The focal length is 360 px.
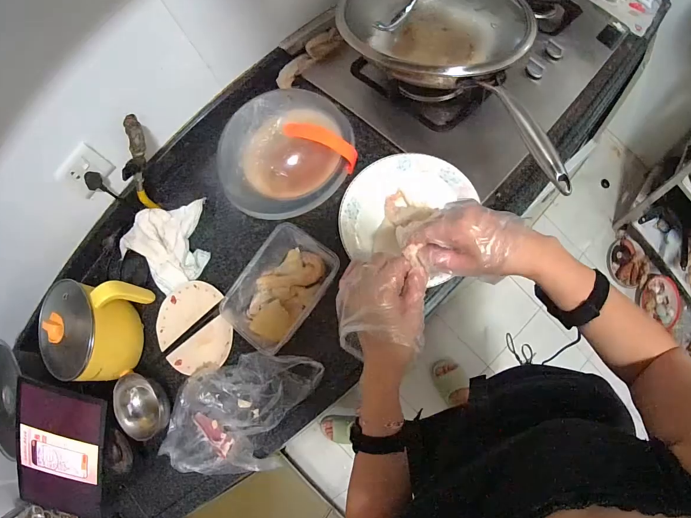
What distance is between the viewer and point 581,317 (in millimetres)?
311

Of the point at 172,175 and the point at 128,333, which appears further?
the point at 172,175

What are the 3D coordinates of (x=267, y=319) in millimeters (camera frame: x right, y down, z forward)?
(-112, 87, 510)

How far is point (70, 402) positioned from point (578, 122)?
104.5cm

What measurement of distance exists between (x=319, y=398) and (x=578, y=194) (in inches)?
54.98

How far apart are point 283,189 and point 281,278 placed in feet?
0.53

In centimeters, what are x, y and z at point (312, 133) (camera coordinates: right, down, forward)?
(-5.1, -19.3, 52.9)

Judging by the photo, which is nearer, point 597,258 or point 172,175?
point 172,175

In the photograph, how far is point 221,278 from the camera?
576 millimetres

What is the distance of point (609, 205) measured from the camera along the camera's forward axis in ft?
4.08

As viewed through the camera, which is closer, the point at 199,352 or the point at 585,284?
the point at 585,284

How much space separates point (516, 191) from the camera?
21.05 inches

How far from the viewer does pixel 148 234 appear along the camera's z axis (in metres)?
0.59

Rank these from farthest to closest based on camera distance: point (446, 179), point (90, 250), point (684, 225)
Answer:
point (684, 225) → point (90, 250) → point (446, 179)

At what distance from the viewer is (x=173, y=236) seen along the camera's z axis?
0.60 metres

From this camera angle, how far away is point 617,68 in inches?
21.33

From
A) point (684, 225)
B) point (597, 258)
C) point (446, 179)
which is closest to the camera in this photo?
point (446, 179)

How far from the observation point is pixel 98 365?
0.46m

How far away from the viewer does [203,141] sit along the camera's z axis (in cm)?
62.2

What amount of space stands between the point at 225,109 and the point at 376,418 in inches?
23.06

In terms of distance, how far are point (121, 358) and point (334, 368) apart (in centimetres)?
36.7

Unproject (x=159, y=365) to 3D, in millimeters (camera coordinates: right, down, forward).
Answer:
(-327, 189, 557)

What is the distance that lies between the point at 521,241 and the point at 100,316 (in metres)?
0.58
